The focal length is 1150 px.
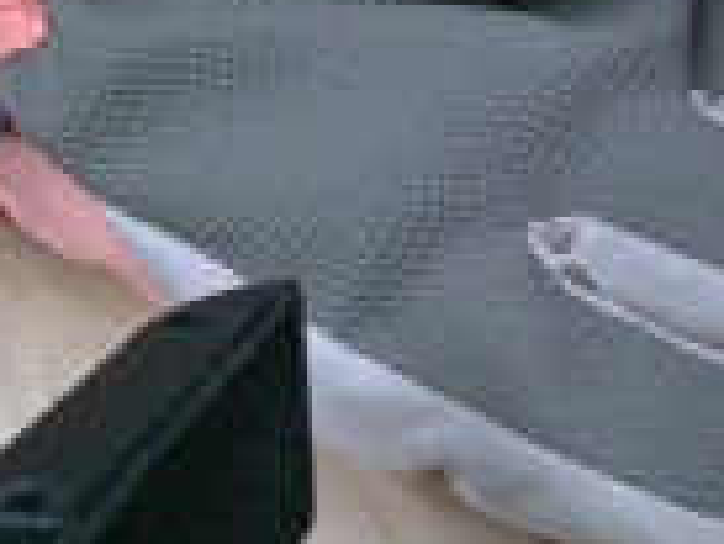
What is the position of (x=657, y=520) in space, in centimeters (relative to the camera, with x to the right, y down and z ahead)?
(3.1, 2.6, 11.8)

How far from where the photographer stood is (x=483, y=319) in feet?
0.440

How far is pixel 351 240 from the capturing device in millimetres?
141

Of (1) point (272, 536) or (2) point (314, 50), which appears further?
(2) point (314, 50)

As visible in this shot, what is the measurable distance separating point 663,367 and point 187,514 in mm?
65

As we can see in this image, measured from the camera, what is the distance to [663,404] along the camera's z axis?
0.401 ft

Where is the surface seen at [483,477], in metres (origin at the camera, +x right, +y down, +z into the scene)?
(0.014, 0.023, 0.132)

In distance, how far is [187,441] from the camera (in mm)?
78

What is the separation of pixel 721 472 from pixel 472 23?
2.50 inches

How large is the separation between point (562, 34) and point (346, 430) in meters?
0.055

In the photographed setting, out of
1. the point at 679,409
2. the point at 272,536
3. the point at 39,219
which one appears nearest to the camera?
the point at 272,536

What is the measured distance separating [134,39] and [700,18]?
7.1 cm

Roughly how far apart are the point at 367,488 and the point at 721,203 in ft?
0.198

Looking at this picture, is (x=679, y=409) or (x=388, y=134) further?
(x=388, y=134)

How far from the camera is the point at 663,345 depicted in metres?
0.129

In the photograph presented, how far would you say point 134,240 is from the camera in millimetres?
155

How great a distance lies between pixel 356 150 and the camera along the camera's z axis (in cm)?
14.3

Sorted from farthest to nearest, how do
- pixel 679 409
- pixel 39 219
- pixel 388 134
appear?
pixel 39 219 > pixel 388 134 > pixel 679 409

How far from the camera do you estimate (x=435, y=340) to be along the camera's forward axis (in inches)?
5.34

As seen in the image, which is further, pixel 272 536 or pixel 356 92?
pixel 356 92

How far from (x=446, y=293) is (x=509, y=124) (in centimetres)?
2.2

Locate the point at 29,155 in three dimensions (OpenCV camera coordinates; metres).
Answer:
(-0.042, -0.015, 0.162)

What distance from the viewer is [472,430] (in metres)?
0.132
